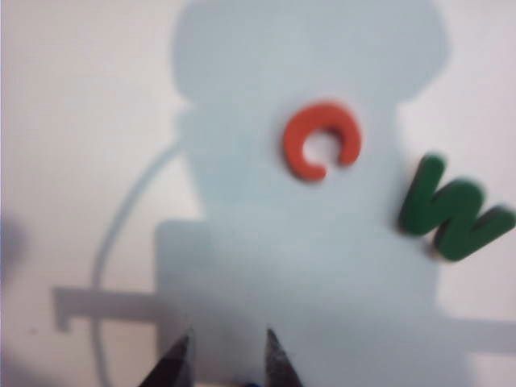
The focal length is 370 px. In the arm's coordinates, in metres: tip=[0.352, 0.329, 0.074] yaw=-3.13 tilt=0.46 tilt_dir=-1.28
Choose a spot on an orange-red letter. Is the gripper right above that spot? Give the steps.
Orange-red letter: at (321, 139)
Where the gripper would land: (251, 288)
Offset right in the image ≈ 0.023 m
Offset up in the image ≈ 0.052 m
Image right, in the arm's axes = (cos(yaw), sin(yaw)) = (cos(-3.13), sin(-3.13)) = (-1.000, -0.012)
Image up, in the arm's axes = (-sin(yaw), cos(yaw)) = (0.012, -1.000)
Move = offset right × image right + offset up × image up = 0.023 × (-1.000, -0.012) + 0.052 × (0.012, -1.000) = (-0.022, -0.052) m
New position = tip + move = (0.352, 0.329) + (-0.022, -0.052) = (0.330, 0.277) m
Length of the move = √((-0.022)² + (-0.052)²) = 0.056 m
Lined up (within 0.02 m)? 0.056 ≥ 0.02, so no
